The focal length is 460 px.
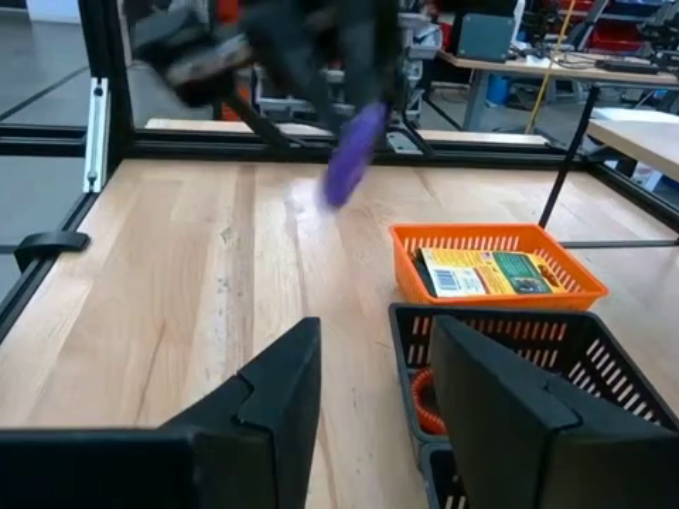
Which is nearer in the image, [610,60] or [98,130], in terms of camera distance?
[98,130]

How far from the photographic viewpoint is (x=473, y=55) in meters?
2.124

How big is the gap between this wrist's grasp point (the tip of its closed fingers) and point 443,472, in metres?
0.163

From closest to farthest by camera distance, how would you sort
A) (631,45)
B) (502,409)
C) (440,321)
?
1. (502,409)
2. (440,321)
3. (631,45)

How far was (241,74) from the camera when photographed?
0.239 meters

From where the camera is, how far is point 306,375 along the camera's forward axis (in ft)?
0.257

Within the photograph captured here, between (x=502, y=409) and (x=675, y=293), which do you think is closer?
(x=502, y=409)

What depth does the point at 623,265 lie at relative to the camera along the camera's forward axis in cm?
51.4

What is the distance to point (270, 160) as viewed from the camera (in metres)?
0.675

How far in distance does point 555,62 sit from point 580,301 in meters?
2.348

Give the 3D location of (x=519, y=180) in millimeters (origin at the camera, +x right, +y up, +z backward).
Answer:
(277, 114, -708)

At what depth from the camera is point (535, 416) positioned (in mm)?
62

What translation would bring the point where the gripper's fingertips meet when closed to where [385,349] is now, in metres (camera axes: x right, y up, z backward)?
(0.028, -0.057, -0.256)

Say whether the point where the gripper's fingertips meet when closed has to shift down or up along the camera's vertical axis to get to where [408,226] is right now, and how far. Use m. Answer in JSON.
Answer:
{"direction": "up", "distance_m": 0.045}

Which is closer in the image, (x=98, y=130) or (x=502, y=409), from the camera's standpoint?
(x=502, y=409)

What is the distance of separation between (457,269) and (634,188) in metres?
0.458

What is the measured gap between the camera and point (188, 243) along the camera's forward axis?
471 mm

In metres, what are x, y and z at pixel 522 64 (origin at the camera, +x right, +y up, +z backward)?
(0.859, 0.894, -2.161)

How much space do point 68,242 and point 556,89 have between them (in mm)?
3673

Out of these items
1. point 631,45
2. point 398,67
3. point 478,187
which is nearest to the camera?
point 398,67

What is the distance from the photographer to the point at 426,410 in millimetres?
308

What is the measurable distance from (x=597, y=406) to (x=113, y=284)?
412 mm

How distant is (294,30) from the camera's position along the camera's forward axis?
0.685 feet

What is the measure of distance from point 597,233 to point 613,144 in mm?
186

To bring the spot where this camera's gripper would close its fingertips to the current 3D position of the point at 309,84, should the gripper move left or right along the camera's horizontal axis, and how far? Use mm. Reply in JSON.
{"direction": "left", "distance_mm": 22}

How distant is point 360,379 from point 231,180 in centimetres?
37.3

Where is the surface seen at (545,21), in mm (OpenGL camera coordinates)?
(1175, 1331, -2628)
